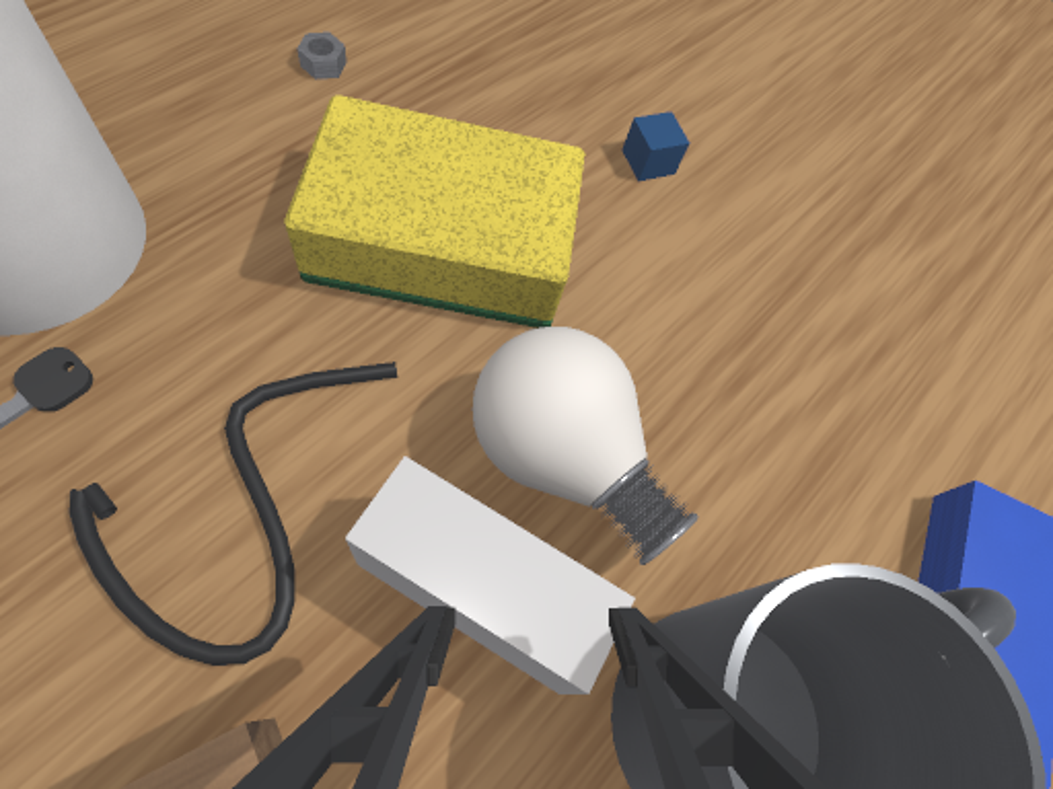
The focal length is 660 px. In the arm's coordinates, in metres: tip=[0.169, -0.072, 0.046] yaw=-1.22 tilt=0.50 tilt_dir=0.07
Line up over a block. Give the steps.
Block: pixel (488, 578)
Spot straight below the gripper: (515, 627)
Gap right in the picture ~ -0.008 m
Gap up in the picture ~ 0.013 m
Picture right, in the arm's axes = (cos(yaw), sin(yaw)) = (cos(-1.22), sin(-1.22)) = (0.344, -0.939)
Picture up, in the arm's axes = (-sin(yaw), cos(yaw)) = (0.939, 0.344)
Move = gap right * picture right + gap up * picture up = -0.008 * (0.344, -0.939) + 0.013 * (0.939, 0.344) = (0.009, 0.012) m
Goal = tip + move = (0.169, -0.072) + (0.009, 0.012) = (0.178, -0.060) m
Distance to move = sqrt(0.009**2 + 0.012**2) = 0.015 m
Lined up to begin with (within 0.02 m)? 0.015 < 0.02, so yes
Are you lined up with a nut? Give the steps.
Nut: pixel (321, 56)
Spot straight below the gripper: (515, 627)
Gap right in the picture ~ -0.092 m
Gap up in the picture ~ 0.256 m
Picture right, in the arm's axes = (cos(yaw), sin(yaw)) = (cos(-1.22), sin(-1.22)) = (0.344, -0.939)
Picture up, in the arm's axes = (-sin(yaw), cos(yaw)) = (0.939, 0.344)
Move = gap right * picture right + gap up * picture up = -0.092 * (0.344, -0.939) + 0.256 * (0.939, 0.344) = (0.209, 0.174) m
Goal = tip + move = (0.169, -0.072) + (0.209, 0.174) = (0.378, 0.102) m
Distance to move = sqrt(0.209**2 + 0.174**2) = 0.272 m
Lined up (within 0.02 m)? 0.272 >= 0.02, so no
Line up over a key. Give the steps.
Key: pixel (46, 385)
Spot straight below the gripper: (515, 627)
Gap right in the picture ~ -0.165 m
Gap up in the picture ~ 0.082 m
Picture right, in the arm's axes = (cos(yaw), sin(yaw)) = (cos(-1.22), sin(-1.22)) = (0.344, -0.939)
Picture up, in the arm's axes = (-sin(yaw), cos(yaw)) = (0.939, 0.344)
Move = gap right * picture right + gap up * picture up = -0.165 * (0.344, -0.939) + 0.082 * (0.939, 0.344) = (0.020, 0.183) m
Goal = tip + move = (0.169, -0.072) + (0.020, 0.183) = (0.189, 0.111) m
Distance to move = sqrt(0.020**2 + 0.183**2) = 0.184 m
Lined up to begin with (within 0.02 m)? 0.184 >= 0.02, so no
